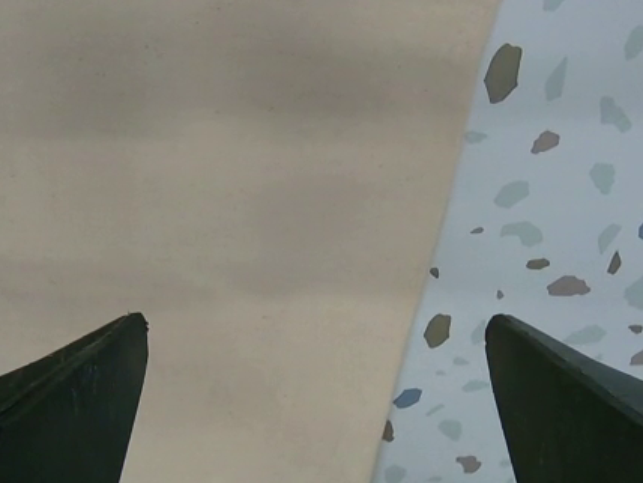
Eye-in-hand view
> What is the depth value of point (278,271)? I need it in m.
0.240 metres
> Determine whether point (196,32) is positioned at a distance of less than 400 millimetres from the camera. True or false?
True
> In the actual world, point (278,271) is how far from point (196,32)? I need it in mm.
97 millimetres
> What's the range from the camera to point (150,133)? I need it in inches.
8.0 inches
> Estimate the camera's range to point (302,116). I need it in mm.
206 millimetres
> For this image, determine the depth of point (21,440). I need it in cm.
8.6 centimetres
